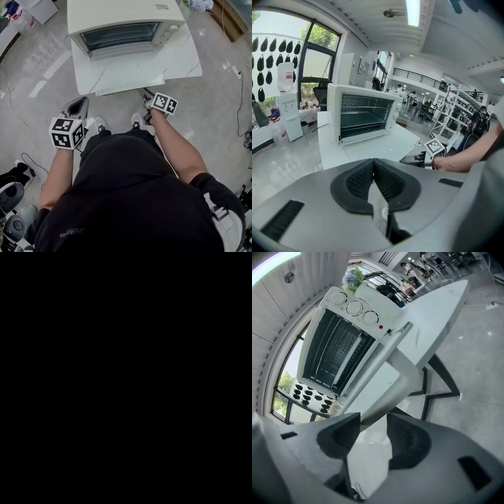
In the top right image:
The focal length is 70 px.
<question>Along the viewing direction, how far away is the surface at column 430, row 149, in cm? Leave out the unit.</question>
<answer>26</answer>
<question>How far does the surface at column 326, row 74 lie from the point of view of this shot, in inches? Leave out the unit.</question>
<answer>64</answer>
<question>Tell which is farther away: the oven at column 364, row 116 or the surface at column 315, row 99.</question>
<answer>surface at column 315, row 99</answer>
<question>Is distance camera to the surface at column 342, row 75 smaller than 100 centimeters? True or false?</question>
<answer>false</answer>
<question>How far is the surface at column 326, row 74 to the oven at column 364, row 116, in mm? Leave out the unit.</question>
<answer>2310</answer>
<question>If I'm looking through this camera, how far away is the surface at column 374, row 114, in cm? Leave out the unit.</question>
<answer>60</answer>
